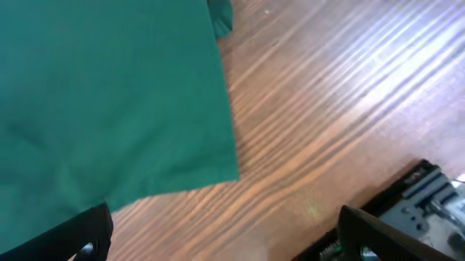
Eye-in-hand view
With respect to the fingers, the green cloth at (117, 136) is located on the left.
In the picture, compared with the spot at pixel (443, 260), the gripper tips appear higher.
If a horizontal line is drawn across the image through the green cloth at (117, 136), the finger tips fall below it.
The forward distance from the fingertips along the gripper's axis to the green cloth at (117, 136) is 144mm.
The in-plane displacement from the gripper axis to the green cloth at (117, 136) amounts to 117mm left and 36mm down.
